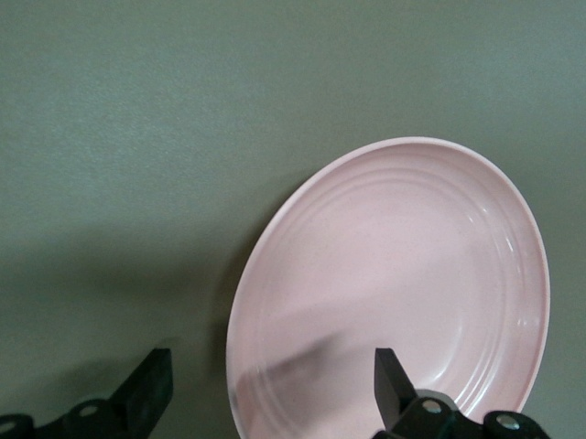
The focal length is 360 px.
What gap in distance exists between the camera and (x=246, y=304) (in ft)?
0.524

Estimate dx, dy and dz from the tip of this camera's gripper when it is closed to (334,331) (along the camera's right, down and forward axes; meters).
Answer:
(0.031, -0.005, 0.024)

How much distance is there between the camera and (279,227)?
161 millimetres

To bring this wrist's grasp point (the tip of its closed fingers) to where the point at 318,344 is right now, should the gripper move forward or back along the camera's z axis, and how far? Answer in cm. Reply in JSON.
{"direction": "forward", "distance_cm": 2.1}

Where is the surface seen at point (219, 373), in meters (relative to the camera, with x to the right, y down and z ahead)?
(-0.037, 0.072, 0.170)

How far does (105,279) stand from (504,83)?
255 mm

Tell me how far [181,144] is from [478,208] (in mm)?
170

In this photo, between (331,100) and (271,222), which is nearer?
(271,222)

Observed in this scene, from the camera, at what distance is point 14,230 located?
0.447 feet

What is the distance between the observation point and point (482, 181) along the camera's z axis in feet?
0.658

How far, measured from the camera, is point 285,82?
6.80 inches

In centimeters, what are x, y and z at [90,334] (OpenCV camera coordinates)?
(-8.7, 4.7, 14.8)

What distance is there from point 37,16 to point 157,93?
0.160 feet

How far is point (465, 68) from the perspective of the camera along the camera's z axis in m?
0.214

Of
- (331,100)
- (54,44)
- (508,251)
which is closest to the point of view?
(54,44)

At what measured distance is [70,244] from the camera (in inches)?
5.65

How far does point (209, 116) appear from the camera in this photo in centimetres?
16.1

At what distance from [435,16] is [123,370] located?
246 millimetres

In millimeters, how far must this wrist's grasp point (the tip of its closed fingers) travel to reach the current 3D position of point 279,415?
39

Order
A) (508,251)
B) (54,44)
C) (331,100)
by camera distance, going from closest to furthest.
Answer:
(54,44) → (331,100) → (508,251)

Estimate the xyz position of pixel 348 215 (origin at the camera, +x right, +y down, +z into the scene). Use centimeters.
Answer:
(2.7, -0.4, 18.6)

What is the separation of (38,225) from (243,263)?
0.085m

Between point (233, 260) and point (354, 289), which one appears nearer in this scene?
point (233, 260)

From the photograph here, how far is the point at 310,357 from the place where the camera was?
0.185 m

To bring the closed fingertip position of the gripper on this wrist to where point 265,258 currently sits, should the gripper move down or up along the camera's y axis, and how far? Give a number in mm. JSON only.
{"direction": "up", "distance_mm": 46}

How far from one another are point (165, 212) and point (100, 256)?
3.2cm

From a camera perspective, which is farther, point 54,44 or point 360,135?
point 360,135
